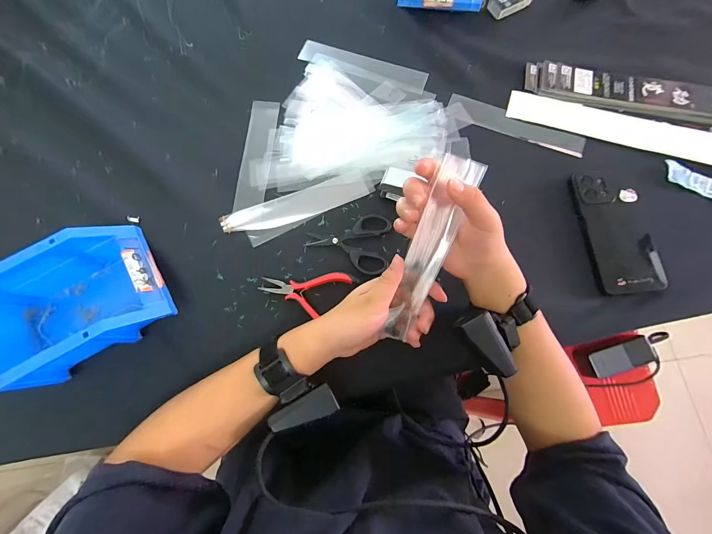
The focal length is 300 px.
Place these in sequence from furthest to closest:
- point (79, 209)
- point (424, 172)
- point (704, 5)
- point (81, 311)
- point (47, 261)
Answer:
point (704, 5) > point (79, 209) > point (81, 311) > point (47, 261) > point (424, 172)

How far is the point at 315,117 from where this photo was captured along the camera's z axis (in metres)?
0.444

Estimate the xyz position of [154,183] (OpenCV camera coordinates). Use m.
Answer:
(-0.284, -0.118, 0.428)

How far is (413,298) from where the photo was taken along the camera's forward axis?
0.335m

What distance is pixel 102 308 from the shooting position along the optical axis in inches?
15.08

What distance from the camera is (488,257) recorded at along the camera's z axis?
11.77 inches

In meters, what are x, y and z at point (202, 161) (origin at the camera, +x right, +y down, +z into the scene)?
(-0.220, -0.152, 0.437)

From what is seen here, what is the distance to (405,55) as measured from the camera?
0.478m

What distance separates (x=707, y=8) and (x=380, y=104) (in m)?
0.574

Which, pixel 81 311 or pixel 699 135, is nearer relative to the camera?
pixel 81 311

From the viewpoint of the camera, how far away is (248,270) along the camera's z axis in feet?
1.289

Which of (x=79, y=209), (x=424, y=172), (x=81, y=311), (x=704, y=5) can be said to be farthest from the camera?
(x=704, y=5)

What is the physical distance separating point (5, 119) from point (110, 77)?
155mm

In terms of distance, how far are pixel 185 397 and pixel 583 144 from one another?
1.944ft

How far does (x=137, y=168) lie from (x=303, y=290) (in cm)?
30.2

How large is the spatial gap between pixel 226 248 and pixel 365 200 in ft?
0.641

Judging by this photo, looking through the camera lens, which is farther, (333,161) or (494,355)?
(333,161)

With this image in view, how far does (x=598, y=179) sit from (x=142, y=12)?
2.452ft

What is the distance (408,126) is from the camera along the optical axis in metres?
0.435

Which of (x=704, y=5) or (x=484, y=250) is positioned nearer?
(x=484, y=250)

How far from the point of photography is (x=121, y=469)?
0.874ft

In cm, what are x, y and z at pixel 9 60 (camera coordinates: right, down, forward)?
(-53.3, -31.8, 46.8)

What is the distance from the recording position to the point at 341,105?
0.451 metres
